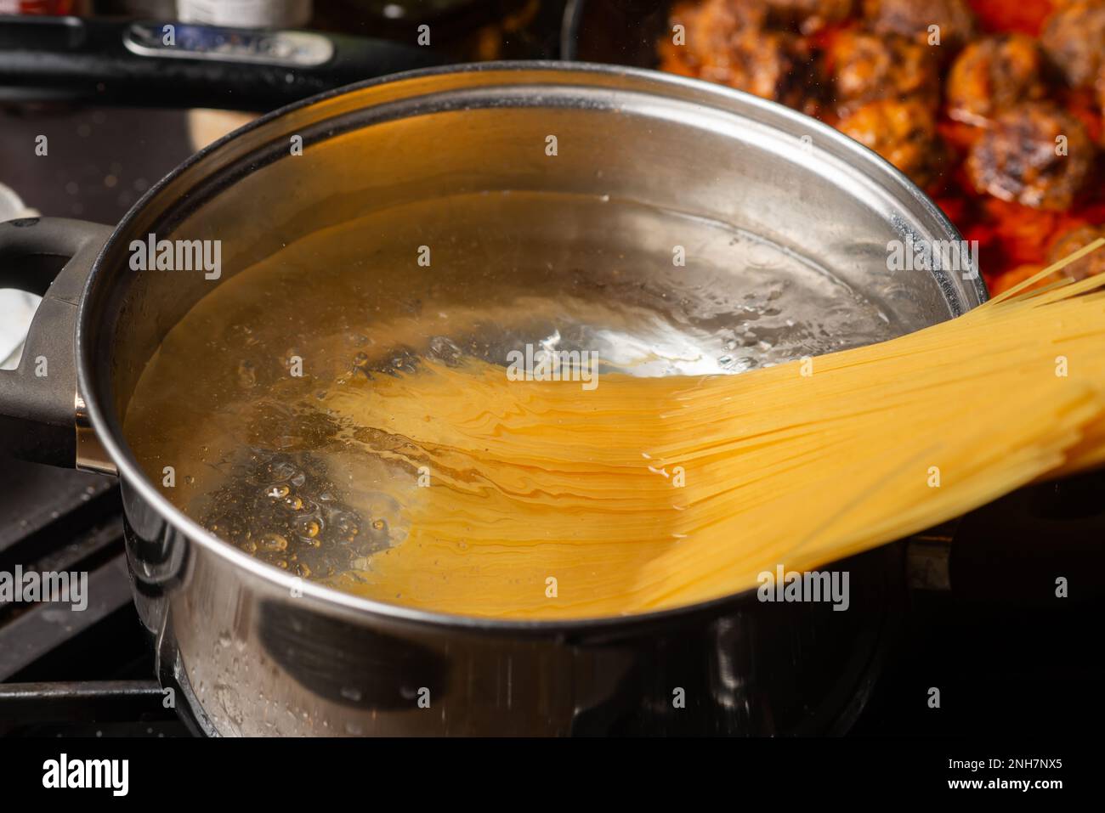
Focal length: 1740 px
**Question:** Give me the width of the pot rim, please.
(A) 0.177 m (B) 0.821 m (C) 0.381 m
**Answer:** A

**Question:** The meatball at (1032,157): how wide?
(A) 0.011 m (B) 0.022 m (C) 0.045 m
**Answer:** C

